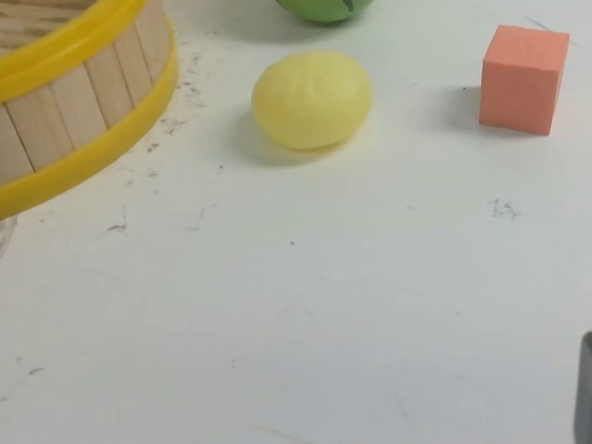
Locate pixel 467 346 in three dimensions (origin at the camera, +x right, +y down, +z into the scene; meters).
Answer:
(0.059, 0.043, 0.252)

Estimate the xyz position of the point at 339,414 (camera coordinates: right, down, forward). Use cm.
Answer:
(1.4, 6.2, 24.0)

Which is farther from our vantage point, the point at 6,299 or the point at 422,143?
the point at 422,143

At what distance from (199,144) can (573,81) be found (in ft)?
0.61

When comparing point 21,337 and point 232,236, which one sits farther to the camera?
point 232,236

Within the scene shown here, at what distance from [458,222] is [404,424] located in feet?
0.31

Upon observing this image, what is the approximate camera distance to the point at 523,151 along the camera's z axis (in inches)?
12.71

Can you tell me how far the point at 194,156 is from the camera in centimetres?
34.7

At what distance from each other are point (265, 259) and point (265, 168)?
0.06 metres

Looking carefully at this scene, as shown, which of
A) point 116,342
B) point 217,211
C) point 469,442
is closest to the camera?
point 469,442

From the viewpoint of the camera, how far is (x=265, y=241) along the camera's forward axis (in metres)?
0.30

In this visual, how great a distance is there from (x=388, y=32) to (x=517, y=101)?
11.1 centimetres

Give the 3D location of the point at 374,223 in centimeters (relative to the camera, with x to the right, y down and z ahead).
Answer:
(3.2, 0.1, 30.1)

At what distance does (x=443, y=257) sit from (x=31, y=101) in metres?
0.17

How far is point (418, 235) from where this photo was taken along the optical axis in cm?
29.3

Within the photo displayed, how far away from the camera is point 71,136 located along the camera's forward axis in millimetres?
329

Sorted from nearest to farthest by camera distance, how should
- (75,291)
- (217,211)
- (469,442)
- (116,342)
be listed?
(469,442)
(116,342)
(75,291)
(217,211)

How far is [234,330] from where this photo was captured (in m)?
0.27

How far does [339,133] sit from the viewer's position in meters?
0.33

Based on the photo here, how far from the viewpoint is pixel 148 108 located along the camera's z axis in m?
0.36

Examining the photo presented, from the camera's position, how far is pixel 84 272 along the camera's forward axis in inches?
11.89
